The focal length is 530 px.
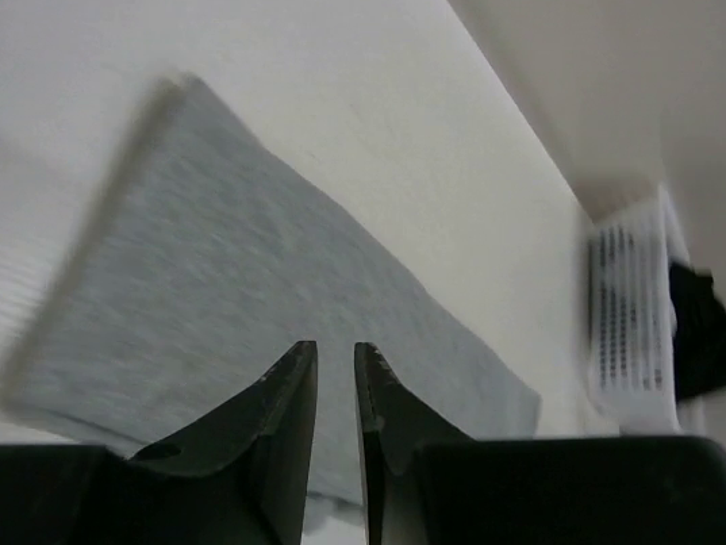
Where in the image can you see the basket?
(630, 315)

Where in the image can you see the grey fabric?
(265, 275)

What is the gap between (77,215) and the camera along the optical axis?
21.7 cm

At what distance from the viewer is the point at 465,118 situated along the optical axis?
51.1 centimetres

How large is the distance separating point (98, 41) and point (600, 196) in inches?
29.59

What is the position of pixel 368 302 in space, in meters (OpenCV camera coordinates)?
(0.004, 0.020, 0.357)

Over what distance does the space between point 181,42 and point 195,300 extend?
0.133 m

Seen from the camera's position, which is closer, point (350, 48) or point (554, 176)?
point (350, 48)

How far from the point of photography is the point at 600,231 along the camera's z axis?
0.796 meters

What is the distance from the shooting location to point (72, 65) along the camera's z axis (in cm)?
22.5

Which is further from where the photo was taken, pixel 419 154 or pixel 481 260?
pixel 481 260

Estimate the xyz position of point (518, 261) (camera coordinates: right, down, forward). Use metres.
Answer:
(0.164, -0.011, 0.563)

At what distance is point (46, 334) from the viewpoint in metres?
0.201

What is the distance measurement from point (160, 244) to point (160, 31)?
4.23 inches

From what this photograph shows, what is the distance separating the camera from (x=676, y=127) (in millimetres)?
661

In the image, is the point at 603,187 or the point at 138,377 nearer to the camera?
the point at 138,377

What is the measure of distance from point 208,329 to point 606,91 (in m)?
0.575

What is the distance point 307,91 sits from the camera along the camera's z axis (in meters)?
0.341

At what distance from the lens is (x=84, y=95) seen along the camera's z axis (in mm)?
227
